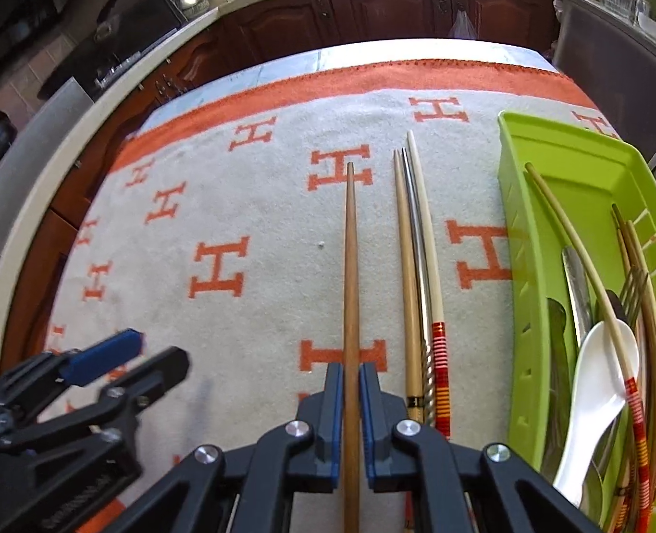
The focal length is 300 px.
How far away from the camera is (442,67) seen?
257mm

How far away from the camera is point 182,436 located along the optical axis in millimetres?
144

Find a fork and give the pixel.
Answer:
(633, 290)

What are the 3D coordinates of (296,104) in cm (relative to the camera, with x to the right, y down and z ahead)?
(-3.5, -16.8, 27.1)

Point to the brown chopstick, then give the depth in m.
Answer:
(352, 271), 0.148 m

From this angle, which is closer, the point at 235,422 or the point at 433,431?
the point at 433,431

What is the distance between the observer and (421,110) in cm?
22.1

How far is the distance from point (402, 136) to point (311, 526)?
0.263 metres

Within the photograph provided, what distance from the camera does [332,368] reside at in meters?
0.109

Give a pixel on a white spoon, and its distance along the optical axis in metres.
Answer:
[594, 386], 0.086 metres

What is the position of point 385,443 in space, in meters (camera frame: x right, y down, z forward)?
(0.015, 0.049, 0.070)

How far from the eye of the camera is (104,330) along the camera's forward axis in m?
0.204

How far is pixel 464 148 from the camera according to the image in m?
0.190

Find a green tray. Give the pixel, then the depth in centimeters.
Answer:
(532, 232), 10.0 centimeters

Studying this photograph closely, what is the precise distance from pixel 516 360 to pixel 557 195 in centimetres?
12.1

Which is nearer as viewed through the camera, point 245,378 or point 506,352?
point 506,352

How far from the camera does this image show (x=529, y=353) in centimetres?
9.6

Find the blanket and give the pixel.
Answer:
[253, 213]

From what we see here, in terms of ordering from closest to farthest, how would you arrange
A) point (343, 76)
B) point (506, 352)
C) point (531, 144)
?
point (506, 352) → point (531, 144) → point (343, 76)

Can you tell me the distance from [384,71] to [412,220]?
0.709 feet

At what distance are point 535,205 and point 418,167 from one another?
0.270 feet

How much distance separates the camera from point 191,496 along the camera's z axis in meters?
0.046
